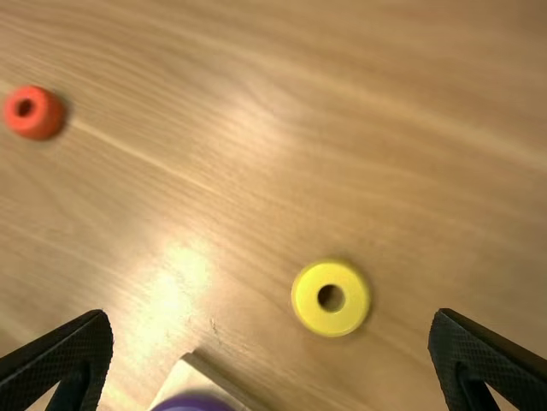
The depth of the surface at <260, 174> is 24.5 centimeters.
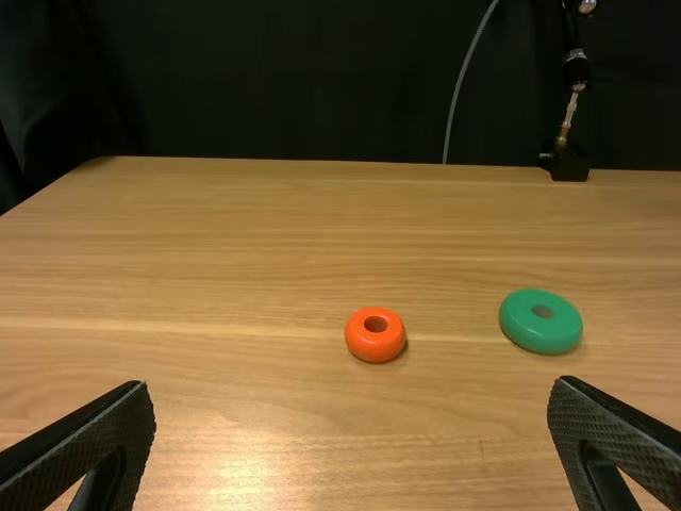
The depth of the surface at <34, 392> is 26.5 centimeters.
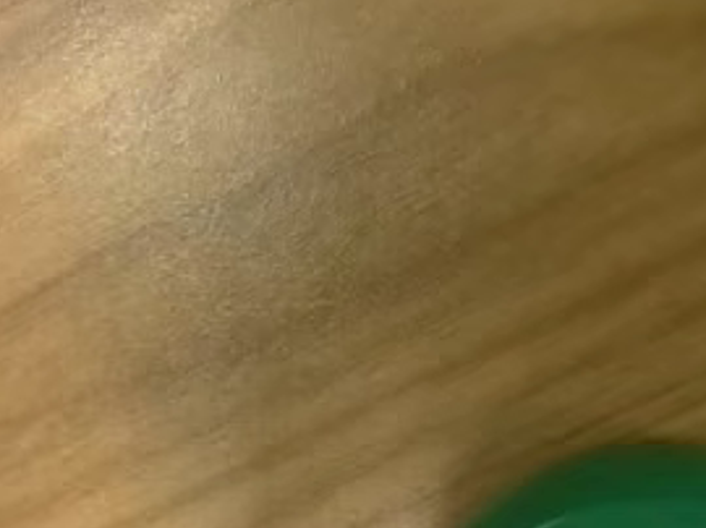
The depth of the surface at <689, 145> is 11.6 centimeters.
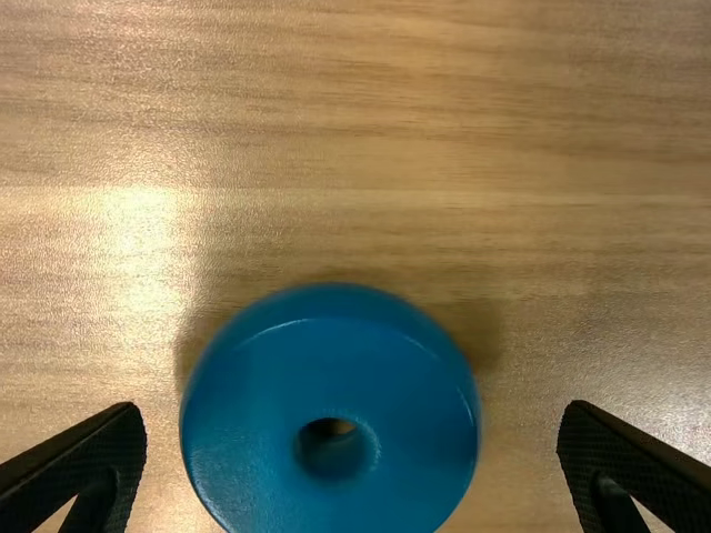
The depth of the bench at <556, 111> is 9.3 centimeters.
